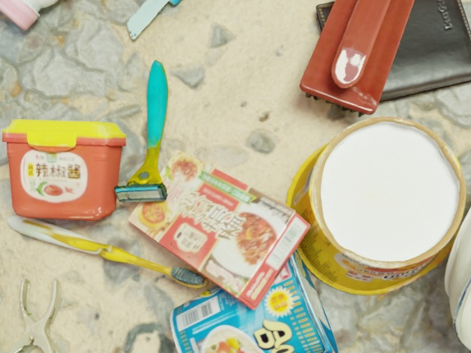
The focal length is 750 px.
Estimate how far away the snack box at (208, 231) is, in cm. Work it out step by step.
Edges: (161, 173), (288, 261)
Real size parallel to the image plane ≈ 11.9 cm
Size in the image = √((288 − 161)² + (261 − 173)²) = 155 px
Depth = focal length × real size ÷ size in the image = 750 × 11.9 ÷ 155 = 57.6 cm
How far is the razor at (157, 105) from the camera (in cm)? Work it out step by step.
Edges: (153, 61), (152, 201)
Real size parallel to the image plane ≈ 11.8 cm
Size in the image = √((153 − 152)² + (201 − 61)²) = 140 px
Depth = focal length × real size ÷ size in the image = 750 × 11.8 ÷ 140 = 63.2 cm
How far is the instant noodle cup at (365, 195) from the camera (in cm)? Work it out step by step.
Edges: (286, 204), (466, 204)
Real size parallel to the image plane ≈ 13.7 cm
Size in the image = 466 − 286 = 180 px
Depth = focal length × real size ÷ size in the image = 750 × 13.7 ÷ 180 = 57.1 cm
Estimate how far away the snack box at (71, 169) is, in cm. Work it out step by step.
Edges: (2, 138), (126, 138)
Real size parallel to the image plane ≈ 10.2 cm
Size in the image = 126 − 2 = 124 px
Depth = focal length × real size ÷ size in the image = 750 × 10.2 ÷ 124 = 61.7 cm
